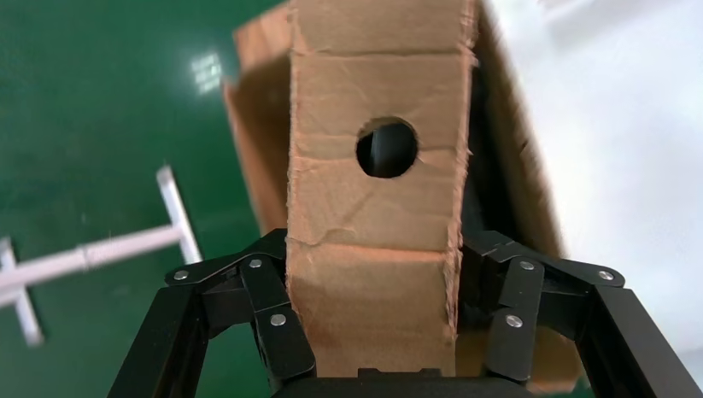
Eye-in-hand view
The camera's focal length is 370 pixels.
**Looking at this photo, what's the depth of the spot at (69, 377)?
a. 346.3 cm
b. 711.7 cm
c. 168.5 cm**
c

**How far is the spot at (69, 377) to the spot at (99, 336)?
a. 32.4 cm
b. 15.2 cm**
a

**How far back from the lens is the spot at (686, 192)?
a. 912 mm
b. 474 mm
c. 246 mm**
b

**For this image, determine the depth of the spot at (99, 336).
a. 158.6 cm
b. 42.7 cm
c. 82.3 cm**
a

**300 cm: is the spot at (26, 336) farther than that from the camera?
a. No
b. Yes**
a

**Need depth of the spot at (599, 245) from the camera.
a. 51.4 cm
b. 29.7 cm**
a

